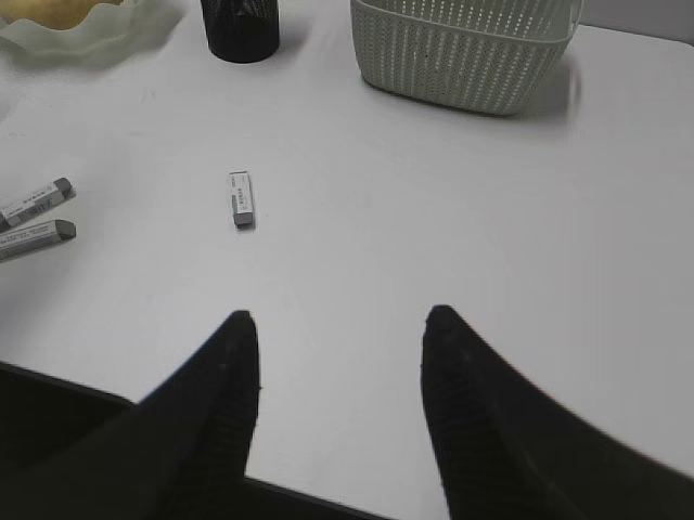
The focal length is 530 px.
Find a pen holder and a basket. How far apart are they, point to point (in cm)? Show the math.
Pen holder: at (240, 26), depth ≈ 52.6 cm
Basket: at (467, 49), depth ≈ 44.9 cm
Gap in the image plane ≈ 21.3 cm
Depth gap = 52.6 - 44.9 = 7.7 cm
Total distance = √(gap in the image plane² + depth gap²) = √(21.3² + 7.7²) = 22.6 cm
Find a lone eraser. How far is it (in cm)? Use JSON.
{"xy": [240, 199], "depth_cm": 41.3}
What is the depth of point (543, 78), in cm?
46.4
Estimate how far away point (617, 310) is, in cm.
38.0
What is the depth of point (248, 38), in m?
0.535
